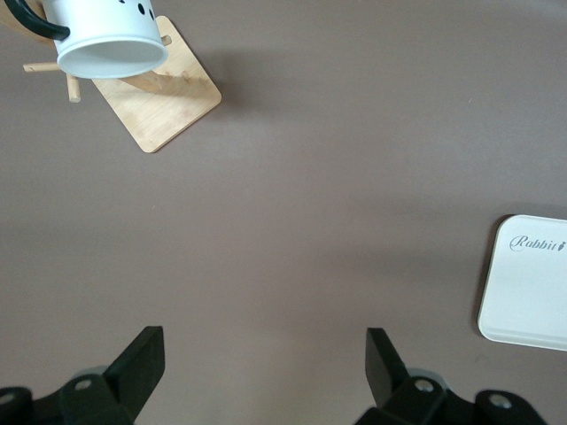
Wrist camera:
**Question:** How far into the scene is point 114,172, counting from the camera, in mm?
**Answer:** 584 millimetres

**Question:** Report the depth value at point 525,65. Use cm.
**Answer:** 52.5 centimetres

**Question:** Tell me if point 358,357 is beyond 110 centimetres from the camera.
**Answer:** no

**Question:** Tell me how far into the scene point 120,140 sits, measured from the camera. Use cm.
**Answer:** 57.5 centimetres

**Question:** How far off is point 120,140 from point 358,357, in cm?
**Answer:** 55.8 centimetres

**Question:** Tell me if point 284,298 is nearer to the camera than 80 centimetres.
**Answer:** yes

